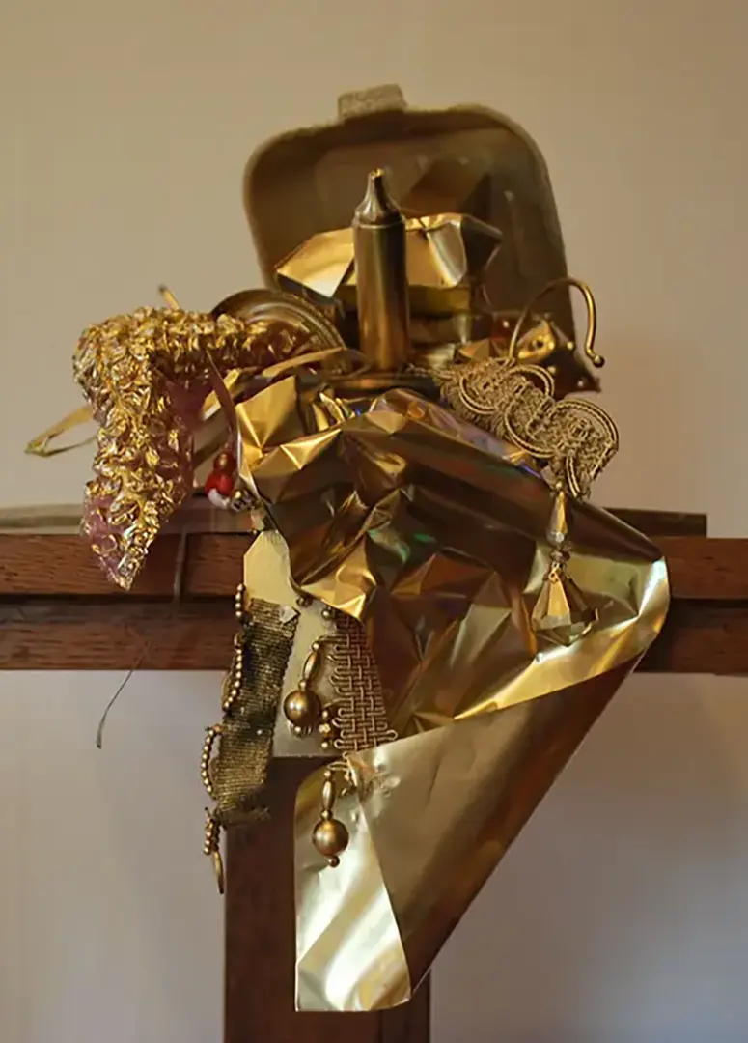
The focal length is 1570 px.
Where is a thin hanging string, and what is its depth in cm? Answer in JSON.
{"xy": [148, 643], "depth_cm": 72.2}
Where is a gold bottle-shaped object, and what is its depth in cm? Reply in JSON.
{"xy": [380, 278], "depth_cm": 77.0}
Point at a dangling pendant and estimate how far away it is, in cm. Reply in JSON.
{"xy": [560, 586], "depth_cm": 67.2}
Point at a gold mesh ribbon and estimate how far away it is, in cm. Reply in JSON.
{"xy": [156, 414], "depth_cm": 71.5}
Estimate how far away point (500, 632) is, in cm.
67.4
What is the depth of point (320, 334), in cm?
79.0
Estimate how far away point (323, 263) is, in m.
0.858
